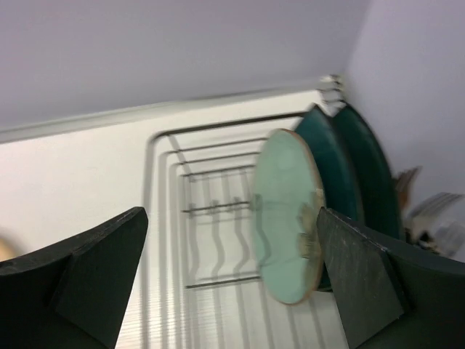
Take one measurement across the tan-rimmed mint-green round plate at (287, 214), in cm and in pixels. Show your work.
Physical size ~ 18.7 cm
Edges: (283, 303), (291, 131)
Apparent size = sqrt((291 - 283)**2 + (303 - 131)**2) = 172 px
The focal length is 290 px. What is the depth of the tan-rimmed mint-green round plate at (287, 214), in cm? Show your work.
Distance from the camera = focal length * physical size / apparent size = 290 * 18.7 / 172 = 31.5 cm
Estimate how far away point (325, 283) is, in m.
0.26
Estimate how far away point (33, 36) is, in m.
0.42
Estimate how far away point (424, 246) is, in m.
0.28
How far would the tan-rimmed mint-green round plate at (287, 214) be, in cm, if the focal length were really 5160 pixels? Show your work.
Distance from the camera = focal length * physical size / apparent size = 5160 * 18.7 / 172 = 561.0 cm
